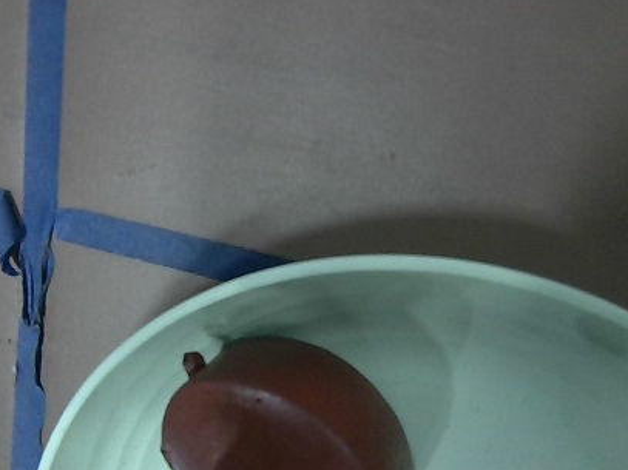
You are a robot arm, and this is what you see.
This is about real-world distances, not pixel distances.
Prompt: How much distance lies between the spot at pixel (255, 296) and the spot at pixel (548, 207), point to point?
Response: 6.9 cm

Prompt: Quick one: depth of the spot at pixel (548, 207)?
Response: 16.2 cm

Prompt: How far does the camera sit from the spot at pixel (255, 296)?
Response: 15.8 cm

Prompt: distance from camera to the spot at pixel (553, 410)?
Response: 16.7 cm

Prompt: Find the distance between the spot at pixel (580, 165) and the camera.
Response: 15.8 cm

